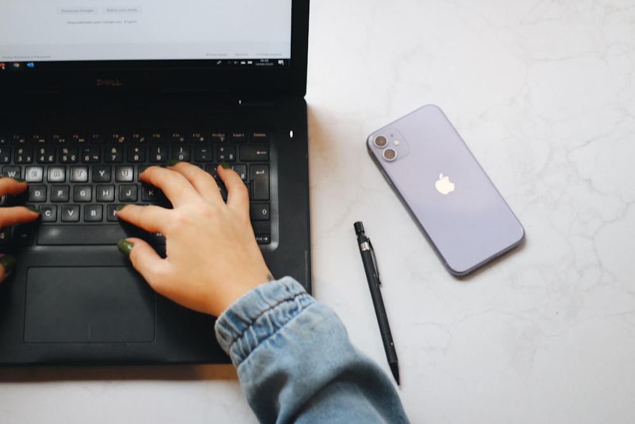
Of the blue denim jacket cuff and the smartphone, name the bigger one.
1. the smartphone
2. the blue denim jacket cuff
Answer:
1
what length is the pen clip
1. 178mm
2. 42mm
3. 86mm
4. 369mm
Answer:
2
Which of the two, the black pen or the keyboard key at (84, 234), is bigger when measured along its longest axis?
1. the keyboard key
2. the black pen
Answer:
2
